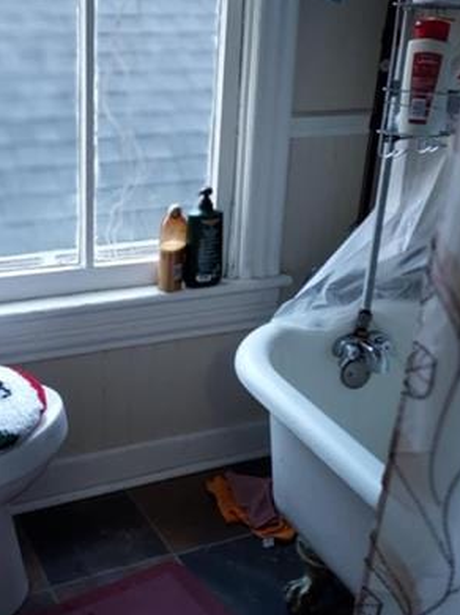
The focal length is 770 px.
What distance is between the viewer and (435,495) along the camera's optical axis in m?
0.91

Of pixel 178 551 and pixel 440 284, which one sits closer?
pixel 440 284

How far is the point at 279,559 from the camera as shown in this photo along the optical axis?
1877 millimetres

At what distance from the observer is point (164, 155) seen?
1.90m

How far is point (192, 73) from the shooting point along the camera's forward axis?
6.09ft

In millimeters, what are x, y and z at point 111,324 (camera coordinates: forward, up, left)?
(1890, -40, 297)

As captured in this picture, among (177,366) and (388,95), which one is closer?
(388,95)

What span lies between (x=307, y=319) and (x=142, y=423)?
588 mm

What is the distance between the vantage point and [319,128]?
2.01 metres

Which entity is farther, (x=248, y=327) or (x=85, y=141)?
(x=248, y=327)

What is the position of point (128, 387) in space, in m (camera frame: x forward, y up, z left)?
(2.00, -0.21, 0.27)

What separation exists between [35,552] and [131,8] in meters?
1.30

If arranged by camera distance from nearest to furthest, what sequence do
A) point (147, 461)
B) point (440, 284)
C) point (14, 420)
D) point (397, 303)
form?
point (440, 284) < point (14, 420) < point (397, 303) < point (147, 461)

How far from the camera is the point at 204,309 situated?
2.01 metres

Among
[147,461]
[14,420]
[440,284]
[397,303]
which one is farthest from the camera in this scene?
[147,461]

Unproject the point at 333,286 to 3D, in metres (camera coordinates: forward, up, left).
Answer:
(1.78, 0.05, -0.23)

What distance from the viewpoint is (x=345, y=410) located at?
1.78 metres

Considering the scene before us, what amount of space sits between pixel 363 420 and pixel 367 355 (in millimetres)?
171

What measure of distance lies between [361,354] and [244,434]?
2.08ft

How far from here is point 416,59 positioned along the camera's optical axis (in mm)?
1511

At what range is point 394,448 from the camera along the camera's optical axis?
904mm

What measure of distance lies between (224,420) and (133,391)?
314mm

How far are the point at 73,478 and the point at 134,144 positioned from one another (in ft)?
2.88
